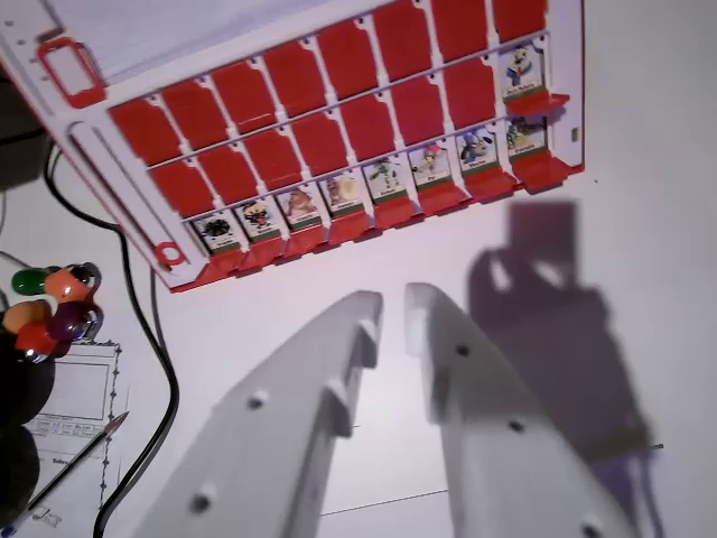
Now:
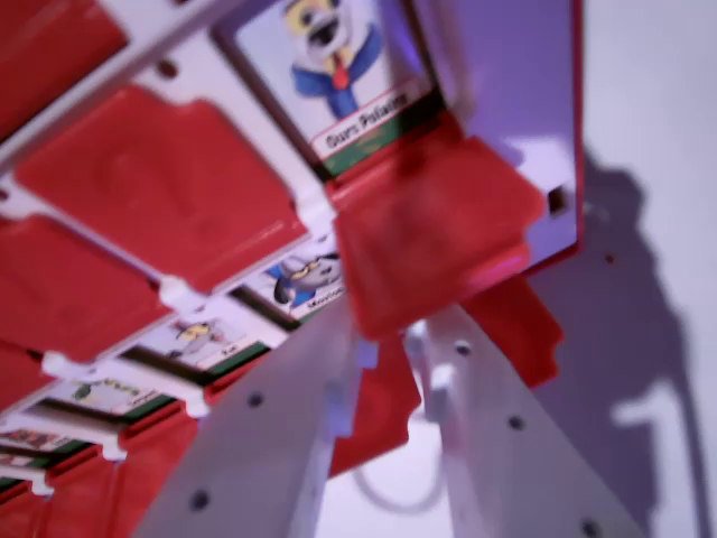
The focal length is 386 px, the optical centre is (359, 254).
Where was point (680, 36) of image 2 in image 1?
[633, 103]
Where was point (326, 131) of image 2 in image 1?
[508, 88]
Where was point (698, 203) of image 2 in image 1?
[635, 166]
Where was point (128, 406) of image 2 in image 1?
[380, 194]
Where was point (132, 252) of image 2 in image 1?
[448, 105]
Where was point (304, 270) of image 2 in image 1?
[476, 144]
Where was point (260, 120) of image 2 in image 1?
[498, 75]
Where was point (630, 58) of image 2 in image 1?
[612, 108]
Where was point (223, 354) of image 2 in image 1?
[428, 179]
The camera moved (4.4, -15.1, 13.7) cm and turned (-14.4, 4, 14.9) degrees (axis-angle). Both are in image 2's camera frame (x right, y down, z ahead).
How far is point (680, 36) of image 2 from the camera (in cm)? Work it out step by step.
Same point in image 1: (633, 103)
Lens distortion: small
Without the rotation = (633, 103) rotated by (14.4, -4, -14.9) degrees = (570, -87)
Parallax in y = -87 − 36 = -123 px
Pixels from centre = -87 − 254 = -341 px
Depth = (focal length × move down − pixels from centre × move ahead) / parallax = (386 × (-15.1) − (-341) × 13.7) / (-123) = (-5828.6 − (-4671.7)) / (-123) = -1156.9 / (-123) = 9.4 cm
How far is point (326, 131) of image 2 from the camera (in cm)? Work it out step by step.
Same point in image 1: (508, 88)
Lens distortion: small
Without the rotation = (508, 88) rotated by (14.4, -4, -14.9) degrees = (433, -74)
Parallax in y = -74 − 131 = -205 px
Pixels from centre = -74 − 254 = -328 px
Depth = (focal length × move down − pixels from centre × move ahead) / parallax = (386 × (-15.1) − (-328) × 13.7) / (-205) = (-5828.6 − (-4493.6)) / (-205) = -1335 / (-205) = 6.5 cm
